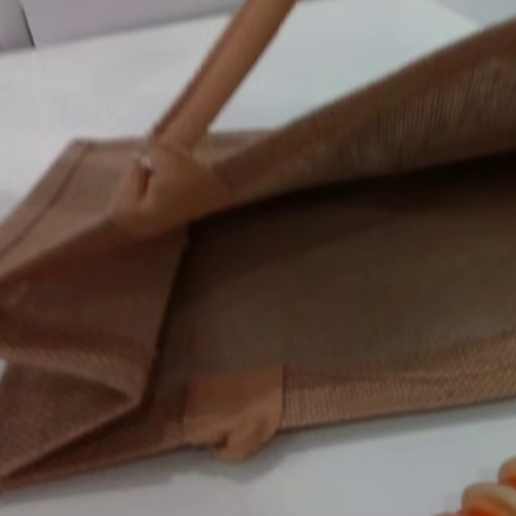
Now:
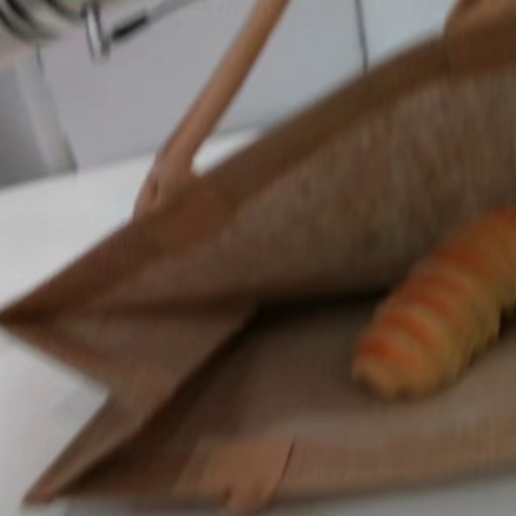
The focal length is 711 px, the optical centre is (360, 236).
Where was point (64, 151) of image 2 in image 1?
[22, 24]
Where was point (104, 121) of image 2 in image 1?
out of view
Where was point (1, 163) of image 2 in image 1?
out of view
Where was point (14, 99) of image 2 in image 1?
out of view
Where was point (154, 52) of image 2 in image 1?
out of view
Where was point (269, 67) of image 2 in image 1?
out of view
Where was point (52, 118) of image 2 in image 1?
out of view
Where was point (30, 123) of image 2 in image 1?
out of view
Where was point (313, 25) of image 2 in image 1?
out of view
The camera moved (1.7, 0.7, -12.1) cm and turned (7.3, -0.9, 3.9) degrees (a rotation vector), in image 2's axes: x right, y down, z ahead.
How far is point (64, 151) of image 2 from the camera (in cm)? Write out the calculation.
Same point in image 1: (22, 24)
Lens distortion: small
Without the rotation = (22, 24) rotated by (-7.3, 0.9, -3.9) degrees = (34, 143)
Shift in x = 34 − 64 = -30 px
Pixels from centre = 34 − 360 = -326 px
Depth = (focal length × move right − pixels from centre × move ahead) / shift = (711 × 1.7 − (-326) × (-12.1)) / (-30) = (1208.7 − 3944.6) / (-30) = -2735.9 / (-30) = 91.2 cm
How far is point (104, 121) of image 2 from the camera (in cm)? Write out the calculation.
Same point in image 1: out of view, so can't triangulate
Estimated depth ≈ 89.5 cm
